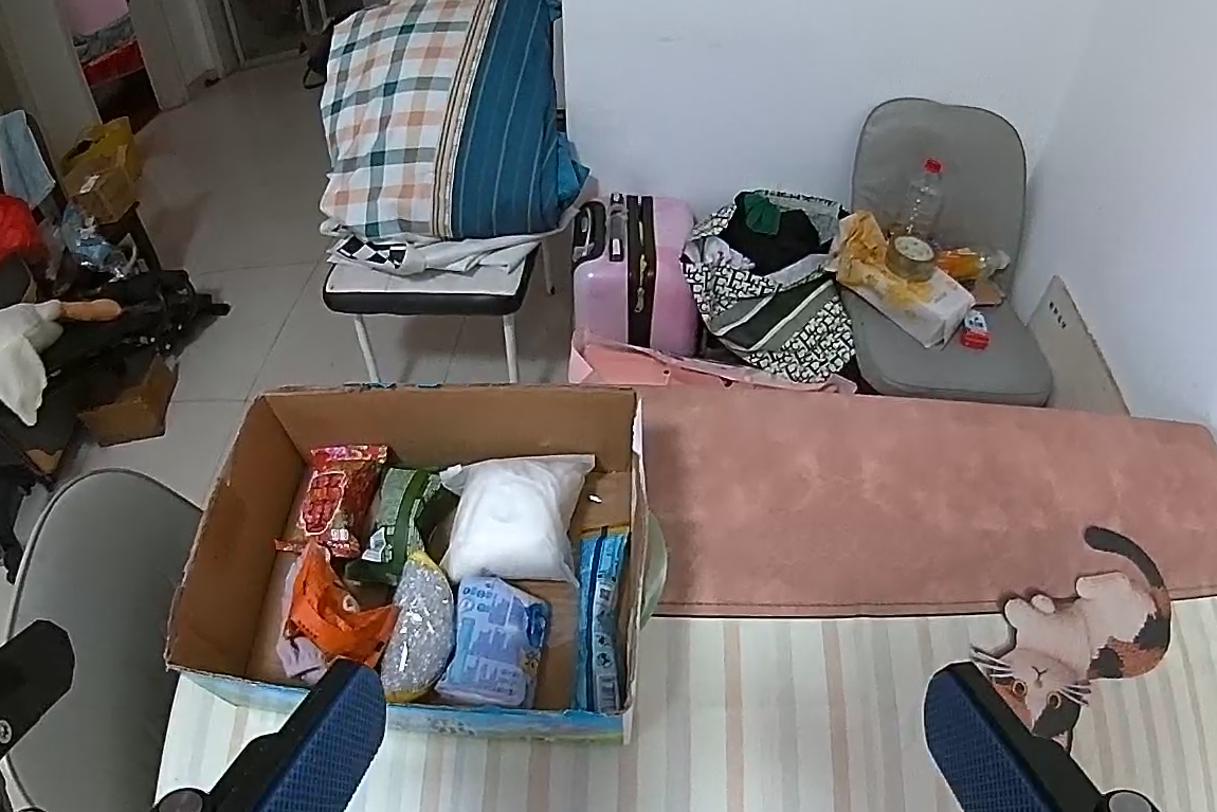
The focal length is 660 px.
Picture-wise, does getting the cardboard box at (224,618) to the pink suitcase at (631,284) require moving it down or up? up
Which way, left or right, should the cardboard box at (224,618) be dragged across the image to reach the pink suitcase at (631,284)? right
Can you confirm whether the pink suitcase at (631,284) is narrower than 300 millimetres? yes
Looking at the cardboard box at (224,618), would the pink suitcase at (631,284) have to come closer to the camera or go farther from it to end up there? closer
